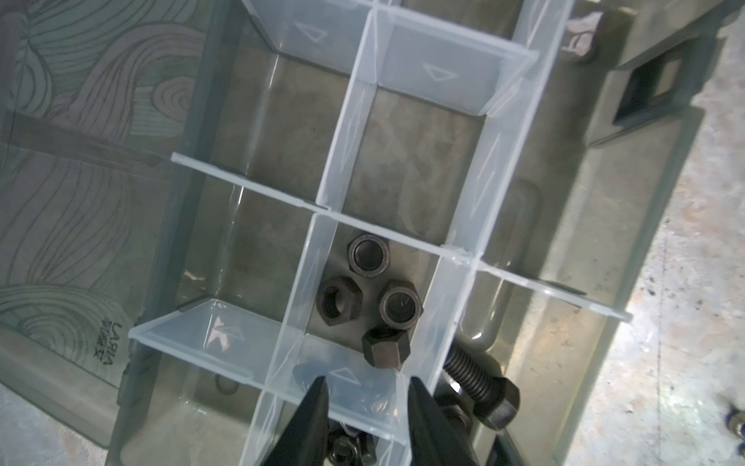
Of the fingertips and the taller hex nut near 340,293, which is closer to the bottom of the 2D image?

the fingertips

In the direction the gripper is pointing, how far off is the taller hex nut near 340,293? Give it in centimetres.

6 centimetres

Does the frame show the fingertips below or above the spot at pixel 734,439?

above

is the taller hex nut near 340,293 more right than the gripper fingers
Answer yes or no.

no

